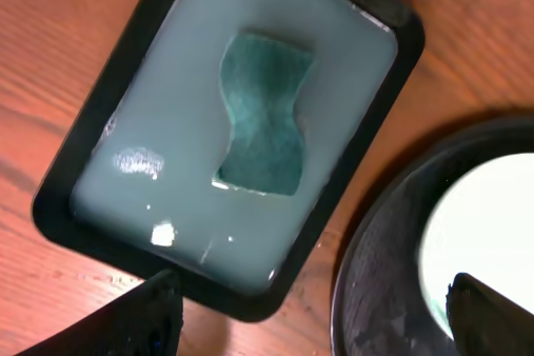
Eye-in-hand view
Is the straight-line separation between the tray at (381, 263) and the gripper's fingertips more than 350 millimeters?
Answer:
Nope
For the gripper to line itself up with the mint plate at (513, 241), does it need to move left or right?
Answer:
Right
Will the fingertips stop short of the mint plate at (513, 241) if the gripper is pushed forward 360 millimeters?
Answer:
Nope
